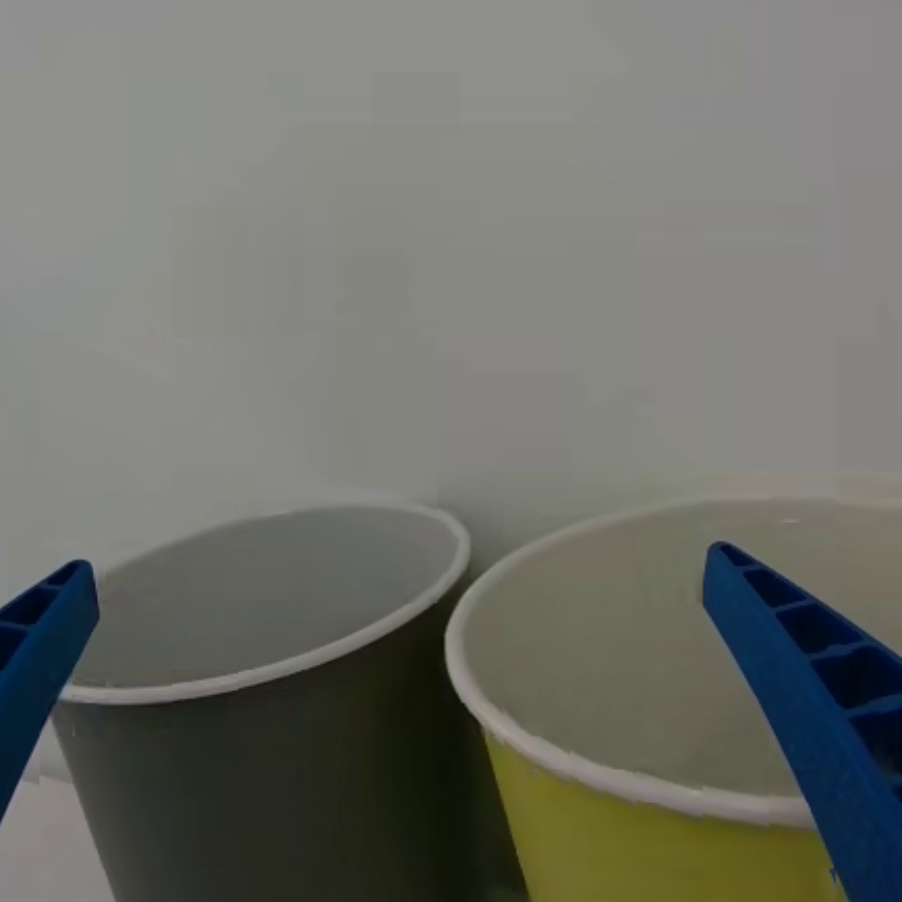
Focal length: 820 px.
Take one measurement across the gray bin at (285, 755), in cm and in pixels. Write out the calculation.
True size ≈ 16.4 cm
Edge pixels: (71, 768), (467, 750)
Size in pixels = √((467 − 71)² + (768 − 750)²) = 396 px
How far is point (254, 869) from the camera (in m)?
0.300
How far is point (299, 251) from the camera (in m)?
0.441
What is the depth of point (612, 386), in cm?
37.6
